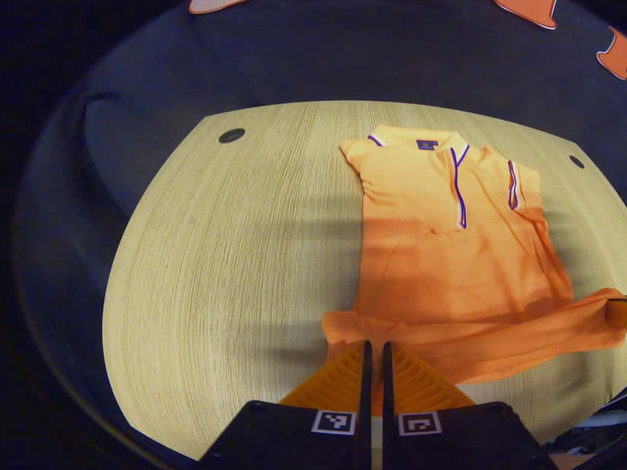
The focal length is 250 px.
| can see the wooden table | Yes |
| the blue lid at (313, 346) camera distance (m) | Blue lid not visible |
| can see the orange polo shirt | Yes |
